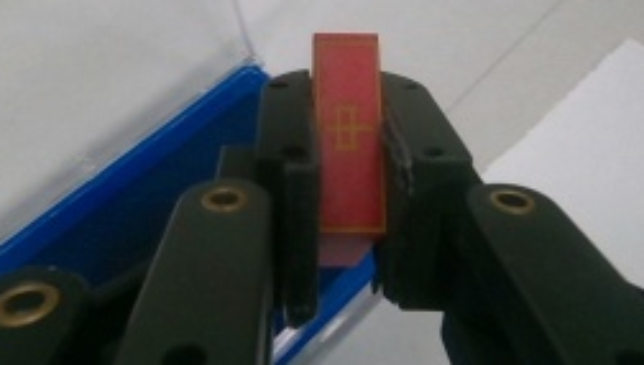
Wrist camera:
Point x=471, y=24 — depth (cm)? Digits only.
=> 23
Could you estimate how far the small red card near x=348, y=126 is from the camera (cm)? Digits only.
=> 10
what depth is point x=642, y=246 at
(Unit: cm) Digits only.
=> 20
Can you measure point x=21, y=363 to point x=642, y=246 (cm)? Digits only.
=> 20
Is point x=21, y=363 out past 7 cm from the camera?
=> no
